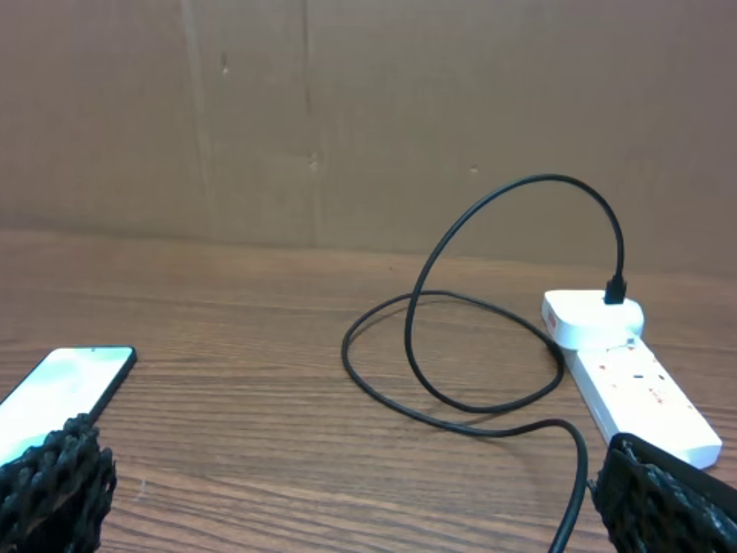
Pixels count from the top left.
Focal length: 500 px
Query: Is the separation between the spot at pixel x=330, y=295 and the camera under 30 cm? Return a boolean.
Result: false
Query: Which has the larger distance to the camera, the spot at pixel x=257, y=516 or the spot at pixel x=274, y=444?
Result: spot at pixel x=274, y=444
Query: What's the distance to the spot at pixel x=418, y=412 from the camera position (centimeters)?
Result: 36.5
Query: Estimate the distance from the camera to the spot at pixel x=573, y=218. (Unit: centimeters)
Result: 58.2
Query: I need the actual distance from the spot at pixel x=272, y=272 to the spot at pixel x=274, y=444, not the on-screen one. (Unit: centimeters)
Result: 27.2
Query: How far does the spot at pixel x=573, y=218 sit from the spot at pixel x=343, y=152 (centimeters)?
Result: 28.1
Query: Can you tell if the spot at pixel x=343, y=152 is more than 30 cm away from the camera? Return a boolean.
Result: true
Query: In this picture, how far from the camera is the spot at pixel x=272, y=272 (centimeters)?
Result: 58.1
